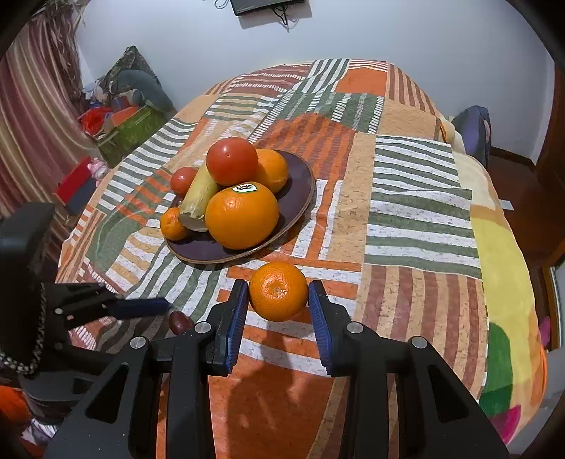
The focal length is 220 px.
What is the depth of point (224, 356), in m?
0.066
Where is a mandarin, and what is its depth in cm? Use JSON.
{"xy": [278, 291], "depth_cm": 10.9}
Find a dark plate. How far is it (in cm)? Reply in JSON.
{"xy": [300, 177], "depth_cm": 24.6}
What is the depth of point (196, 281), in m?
0.203
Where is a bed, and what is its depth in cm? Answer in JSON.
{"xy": [406, 219], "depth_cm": 19.2}
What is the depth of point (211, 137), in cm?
40.5
